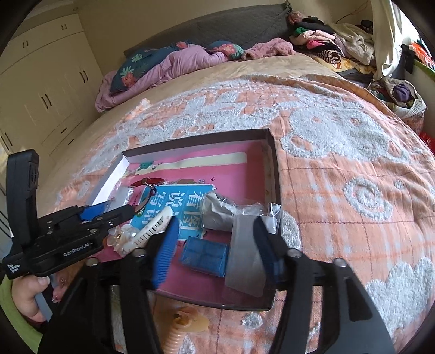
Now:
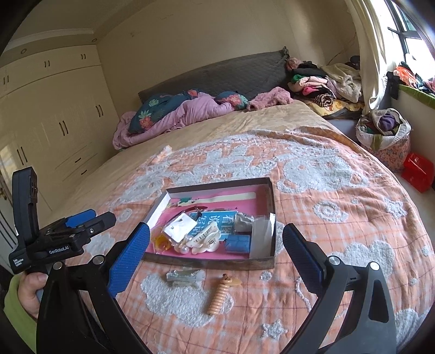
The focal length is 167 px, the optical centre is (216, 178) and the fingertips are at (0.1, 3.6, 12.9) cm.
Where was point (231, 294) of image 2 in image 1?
[192, 339]
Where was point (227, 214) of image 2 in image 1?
[197, 191]
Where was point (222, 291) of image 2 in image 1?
[175, 338]
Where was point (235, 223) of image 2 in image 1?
[203, 212]
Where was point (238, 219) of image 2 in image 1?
[208, 206]
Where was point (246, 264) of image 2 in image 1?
[217, 300]
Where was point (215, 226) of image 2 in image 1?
[169, 216]
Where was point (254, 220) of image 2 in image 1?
[237, 212]
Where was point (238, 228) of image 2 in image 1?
[208, 223]
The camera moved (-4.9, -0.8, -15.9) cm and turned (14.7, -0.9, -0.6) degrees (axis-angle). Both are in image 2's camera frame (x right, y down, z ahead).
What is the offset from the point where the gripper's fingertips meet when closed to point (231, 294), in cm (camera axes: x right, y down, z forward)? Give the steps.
Same point in image 1: (192, 339)
Lens distortion: too large to triangulate
Estimated depth: about 21.9 cm
Right of the camera: about 2.5 cm
Down from the camera: about 18.5 cm
Offset = (right, down, depth) - fingertips = (2.5, 18.5, 21.9) - (0.1, 3.6, 12.9) = (2.4, 14.9, 9.0) cm
Would the fingertips close on that exact spot? no
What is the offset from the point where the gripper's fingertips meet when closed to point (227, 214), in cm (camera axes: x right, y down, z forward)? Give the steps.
Same point in image 1: (197, 191)
Lens distortion: small
With the camera's turn undone = (197, 191) rotated by (-14.7, 0.9, 0.6) degrees = (198, 236)
Parallax in x = 198 - 227 = -29 px
Pixels from centre = 198 - 216 = -18 px
Depth = (focal length * move right - pixels from centre * move ahead) / parallax = (167 * (-4.9) - (-18) * (-15.9)) / (-29) = (-818.3 - 286.2) / (-29) = -1104.5 / (-29) = 38.1 cm
Right of the camera: about 2.7 cm
Down from the camera: about 8.3 cm
Offset = (right, down, depth) - fingertips = (2.7, 8.3, 38.1) - (0.1, 3.6, 12.9) = (2.6, 4.7, 25.2) cm
Would the fingertips close on that exact spot? no
